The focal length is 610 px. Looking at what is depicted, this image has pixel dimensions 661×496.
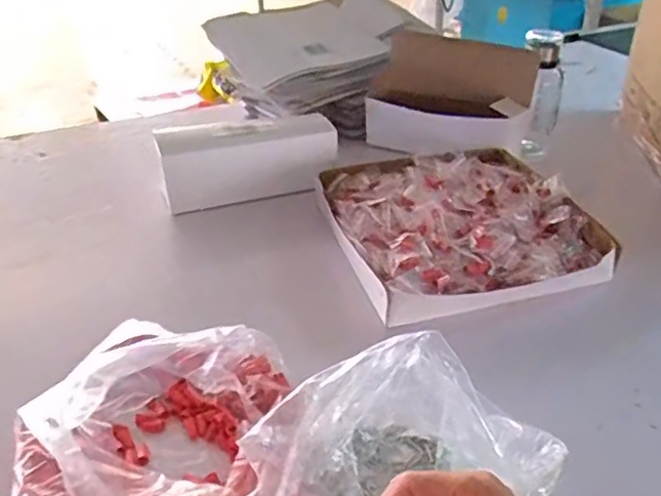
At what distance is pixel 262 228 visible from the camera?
3.358 feet

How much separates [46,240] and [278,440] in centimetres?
67.5

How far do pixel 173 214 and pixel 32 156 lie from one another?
0.40m

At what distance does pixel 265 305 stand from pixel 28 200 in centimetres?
53.7

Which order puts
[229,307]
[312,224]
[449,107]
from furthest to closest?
[449,107]
[312,224]
[229,307]

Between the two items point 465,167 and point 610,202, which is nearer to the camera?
point 465,167

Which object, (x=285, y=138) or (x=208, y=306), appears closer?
(x=208, y=306)

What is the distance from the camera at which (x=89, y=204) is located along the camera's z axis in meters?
1.09

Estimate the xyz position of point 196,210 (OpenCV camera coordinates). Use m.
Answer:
(-0.221, -0.062, 1.021)

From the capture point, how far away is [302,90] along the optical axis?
1211 millimetres

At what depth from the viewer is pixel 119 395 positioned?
1.760 ft

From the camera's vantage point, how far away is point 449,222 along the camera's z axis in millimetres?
818

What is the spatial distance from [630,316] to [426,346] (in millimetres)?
1414

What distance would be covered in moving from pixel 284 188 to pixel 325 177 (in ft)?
0.28

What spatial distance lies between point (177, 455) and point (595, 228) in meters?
0.64

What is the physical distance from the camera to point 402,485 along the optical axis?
35.1 centimetres

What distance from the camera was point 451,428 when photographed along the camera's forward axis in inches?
23.12

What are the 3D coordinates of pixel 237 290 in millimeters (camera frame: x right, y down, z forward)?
(-139, 63, 918)

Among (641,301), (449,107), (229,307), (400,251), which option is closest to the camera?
(400,251)

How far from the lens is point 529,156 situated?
1.20 metres

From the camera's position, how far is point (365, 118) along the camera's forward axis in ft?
4.02

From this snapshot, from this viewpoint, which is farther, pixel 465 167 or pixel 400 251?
pixel 465 167

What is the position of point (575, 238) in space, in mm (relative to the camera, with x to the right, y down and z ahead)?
(354, -14, 863)
